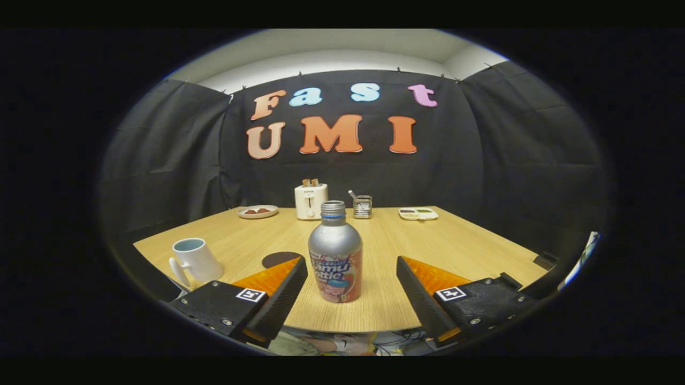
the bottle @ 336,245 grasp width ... 6.5 cm.
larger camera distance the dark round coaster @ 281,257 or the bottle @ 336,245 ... The dark round coaster.
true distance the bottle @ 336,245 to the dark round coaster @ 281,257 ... 24.5 cm.
